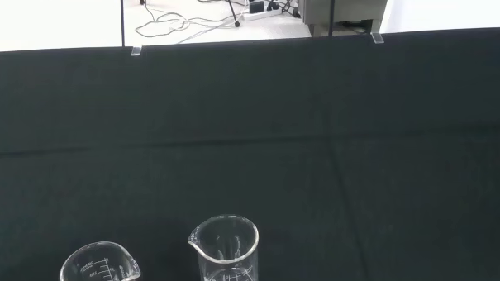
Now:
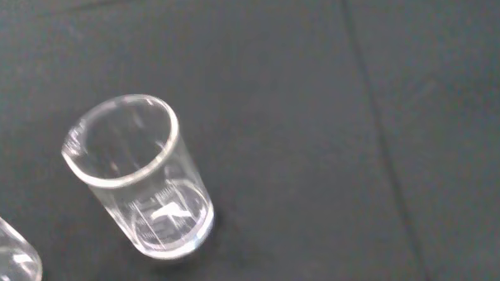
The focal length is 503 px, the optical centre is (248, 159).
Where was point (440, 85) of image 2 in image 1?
[396, 226]
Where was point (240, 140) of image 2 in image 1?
[272, 245]
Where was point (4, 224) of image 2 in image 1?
out of view
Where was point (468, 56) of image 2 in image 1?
[413, 210]
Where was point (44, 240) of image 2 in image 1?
out of view
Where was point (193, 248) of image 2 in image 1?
out of view
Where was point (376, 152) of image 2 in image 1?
[358, 262]
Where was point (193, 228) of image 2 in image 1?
out of view
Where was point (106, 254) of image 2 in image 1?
out of view
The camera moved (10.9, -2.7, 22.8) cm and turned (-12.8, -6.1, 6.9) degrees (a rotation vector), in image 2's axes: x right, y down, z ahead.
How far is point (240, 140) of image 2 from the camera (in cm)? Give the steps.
Same point in image 1: (272, 245)
Lens distortion: small
Without the rotation = (272, 245) rotated by (12.8, 6.1, -6.9) degrees = (329, 126)
Parallax in x = 329 - 240 = 89 px
Pixels from centre = 329 - 248 = 81 px
Depth = (focal length * move right - pixels from centre * move ahead) / parallax = (503 * 10.9 - 81 * 22.8) / 89 = (5482.7 - 1846.8) / 89 = 3635.9 / 89 = 40.9 cm
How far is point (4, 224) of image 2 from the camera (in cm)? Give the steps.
Same point in image 1: out of view, so can't triangulate
Estimated depth ≈ 34.1 cm
